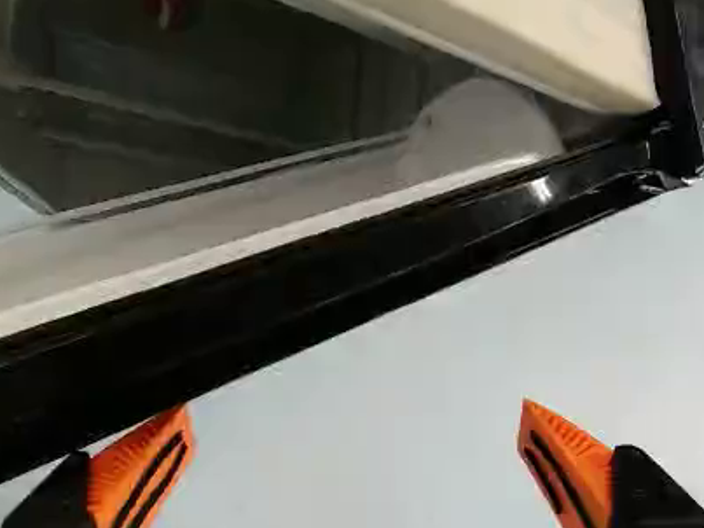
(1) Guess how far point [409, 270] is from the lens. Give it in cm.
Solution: 17.4 centimetres.
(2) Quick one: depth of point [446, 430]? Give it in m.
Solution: 1.110 metres.
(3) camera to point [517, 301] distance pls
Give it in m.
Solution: 1.249 metres.
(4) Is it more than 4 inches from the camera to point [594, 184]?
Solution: Yes.
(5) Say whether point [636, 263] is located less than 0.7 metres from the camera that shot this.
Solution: No.
